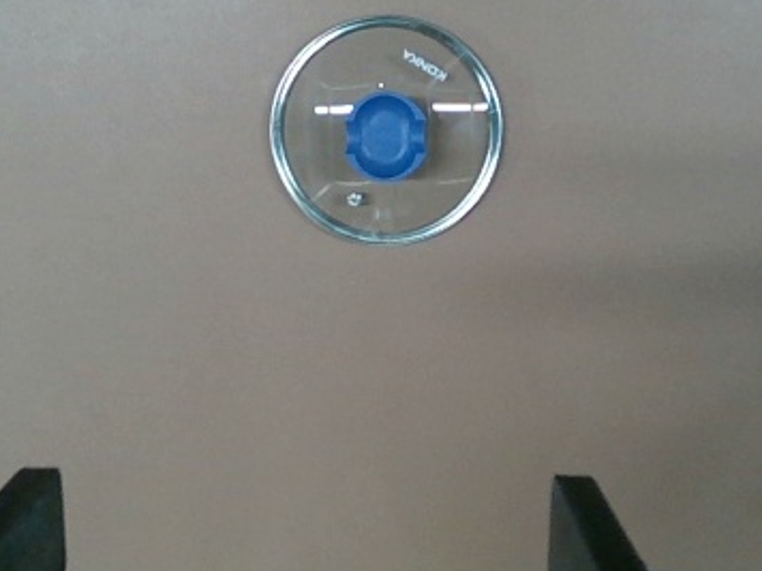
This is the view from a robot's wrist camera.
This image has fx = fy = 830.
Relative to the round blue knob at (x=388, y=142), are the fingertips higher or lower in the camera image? lower
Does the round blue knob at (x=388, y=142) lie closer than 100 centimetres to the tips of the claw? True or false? true
